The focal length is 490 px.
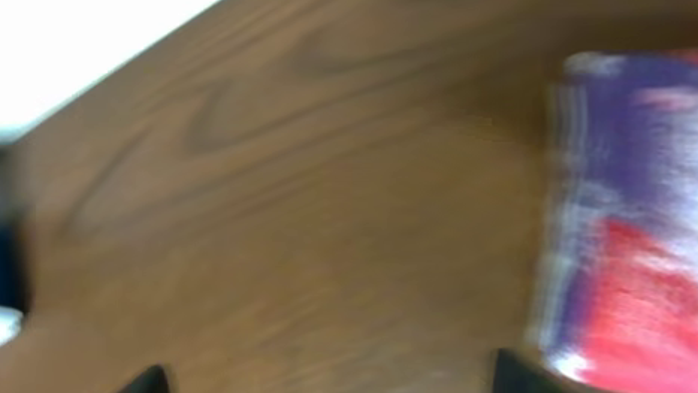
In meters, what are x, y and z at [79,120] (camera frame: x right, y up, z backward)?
(-0.217, 0.062, -0.380)

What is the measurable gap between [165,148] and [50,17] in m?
0.110

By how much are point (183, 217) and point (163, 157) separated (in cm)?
4.9

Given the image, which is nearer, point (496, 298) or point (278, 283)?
point (496, 298)

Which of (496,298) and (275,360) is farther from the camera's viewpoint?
(275,360)

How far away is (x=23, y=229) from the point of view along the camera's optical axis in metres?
0.381

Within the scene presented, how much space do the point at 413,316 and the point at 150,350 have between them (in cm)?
18.2

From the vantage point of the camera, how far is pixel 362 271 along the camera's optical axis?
0.274 meters

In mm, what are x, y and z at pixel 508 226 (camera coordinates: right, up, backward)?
(81, -16, -252)

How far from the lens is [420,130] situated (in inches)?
10.97

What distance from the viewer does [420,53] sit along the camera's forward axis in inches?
11.31

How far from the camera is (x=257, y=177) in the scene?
31.1 centimetres

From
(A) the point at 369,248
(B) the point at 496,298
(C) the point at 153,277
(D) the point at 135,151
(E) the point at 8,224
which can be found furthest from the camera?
(E) the point at 8,224

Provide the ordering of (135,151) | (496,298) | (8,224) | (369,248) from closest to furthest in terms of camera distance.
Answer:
(496,298)
(369,248)
(135,151)
(8,224)

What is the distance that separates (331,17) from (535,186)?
16.4 centimetres

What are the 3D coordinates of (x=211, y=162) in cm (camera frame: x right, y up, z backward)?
(-9.4, 2.3, -32.6)

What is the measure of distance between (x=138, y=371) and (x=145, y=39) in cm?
24.1

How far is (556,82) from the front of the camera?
0.258 meters

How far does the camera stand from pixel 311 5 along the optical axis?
0.321 meters

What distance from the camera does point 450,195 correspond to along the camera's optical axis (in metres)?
0.265

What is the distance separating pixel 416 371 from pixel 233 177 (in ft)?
0.544

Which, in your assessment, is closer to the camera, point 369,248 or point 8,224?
point 369,248

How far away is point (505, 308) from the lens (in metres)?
0.245
